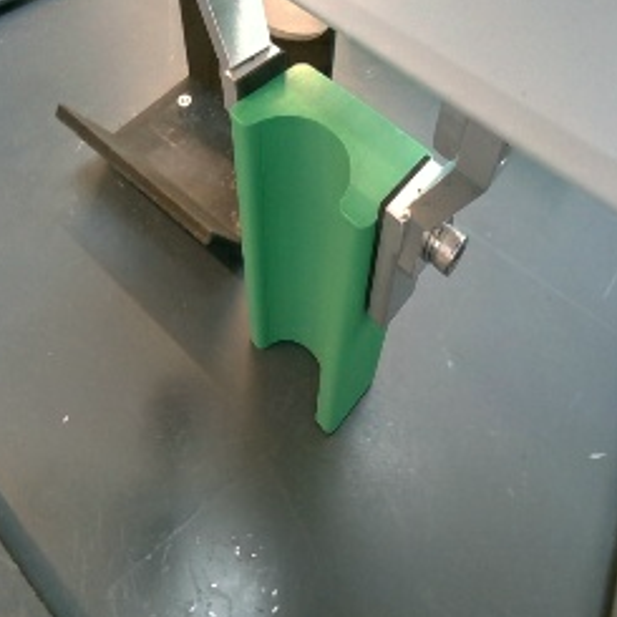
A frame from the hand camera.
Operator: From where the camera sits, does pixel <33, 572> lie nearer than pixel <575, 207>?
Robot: yes
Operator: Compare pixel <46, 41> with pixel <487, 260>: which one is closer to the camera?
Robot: pixel <487, 260>
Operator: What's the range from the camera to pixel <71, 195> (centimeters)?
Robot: 24.1
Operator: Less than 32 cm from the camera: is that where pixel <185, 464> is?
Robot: yes
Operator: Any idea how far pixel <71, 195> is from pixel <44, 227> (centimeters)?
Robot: 2.3
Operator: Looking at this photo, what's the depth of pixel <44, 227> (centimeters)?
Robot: 22.8
